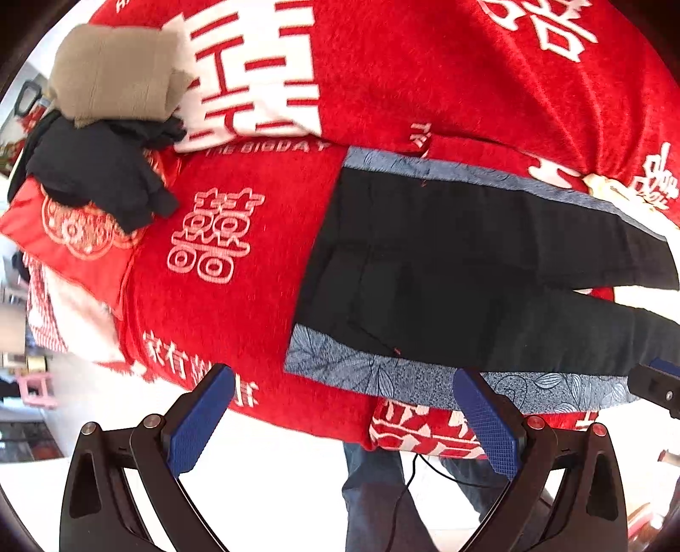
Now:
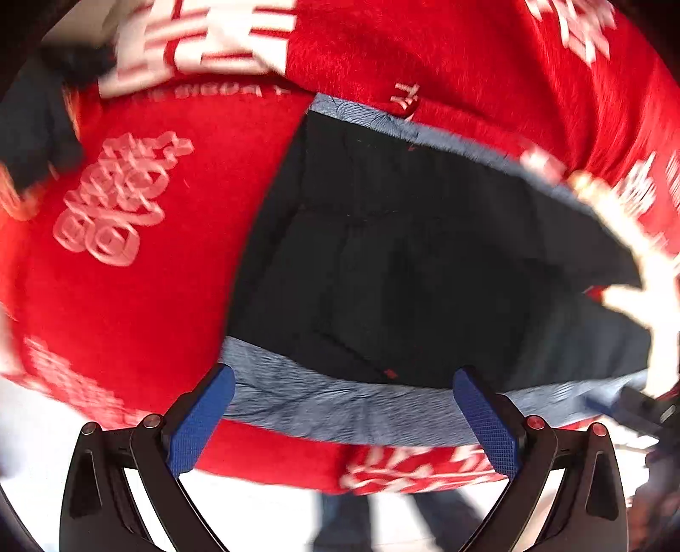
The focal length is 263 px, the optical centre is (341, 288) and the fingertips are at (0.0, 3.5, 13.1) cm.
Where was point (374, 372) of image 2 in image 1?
[386, 349]
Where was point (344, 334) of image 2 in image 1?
[366, 324]
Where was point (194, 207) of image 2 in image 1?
[270, 243]
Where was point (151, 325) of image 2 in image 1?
[245, 321]
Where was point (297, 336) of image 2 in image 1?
[335, 325]
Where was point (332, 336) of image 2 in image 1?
[359, 325]
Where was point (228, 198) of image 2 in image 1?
[293, 236]
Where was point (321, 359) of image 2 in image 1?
[350, 339]
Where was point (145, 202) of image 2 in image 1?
[235, 240]
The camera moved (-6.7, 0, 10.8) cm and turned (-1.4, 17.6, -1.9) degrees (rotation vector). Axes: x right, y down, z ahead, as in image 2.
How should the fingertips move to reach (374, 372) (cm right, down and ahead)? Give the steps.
Same point in image 1: (386, 349)
Lens distortion: small
Without the rotation = (386, 349) rotated by (1.4, -17.6, 1.9) degrees = (303, 342)
Shift in x = 303 - 374 = -71 px
Pixels from centre = 303 - 341 = -38 px
Depth = (focal length * move right - pixels from centre * move ahead) / shift = (263 * (-6.7) - (-38) * 10.8) / (-71) = (-1762.1 - (-410.4)) / (-71) = -1351.7 / (-71) = 19.0 cm
Right of the camera ~ 2.5 cm
Down from the camera ~ 6.3 cm
Offset = (right, down, depth) - fingertips = (2.5, 6.3, 19.0) - (0.0, 3.5, 13.1) = (2.5, 2.8, 5.9) cm
Between the fingers? no
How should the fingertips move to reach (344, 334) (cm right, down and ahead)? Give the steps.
Same point in image 1: (366, 324)
Lens distortion: small
Without the rotation = (366, 324) rotated by (1.4, -17.6, 1.9) degrees = (283, 318)
Shift in x = 283 - 344 = -61 px
Pixels from centre = 283 - 341 = -58 px
Depth = (focal length * move right - pixels from centre * move ahead) / shift = (263 * (-6.7) - (-58) * 10.8) / (-61) = (-1762.1 - (-626.4)) / (-61) = -1135.7 / (-61) = 18.6 cm
Right of the camera = (x - centre x) * depth / focal length = (344 - 341) * 18.6 / 263 = 0.2 cm
Down from the camera = (y - centre y) * depth / focal length = (334 - 288) * 18.6 / 263 = 3.3 cm
Offset = (right, down, depth) - fingertips = (0.2, 3.3, 18.6) - (0.0, 3.5, 13.1) = (0.2, -0.2, 5.5) cm
Between the fingers? no
